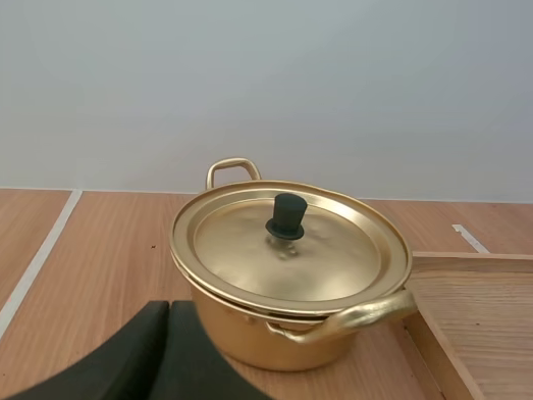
In order to be centred horizontally, the wooden tray at (470, 332) would have to be shifted to the left.
In the camera's frame, moving the pot at (291, 266) to where the wooden tray at (470, 332) is takes 14.6 cm right, 5.6 cm down and 4.4 cm forward.
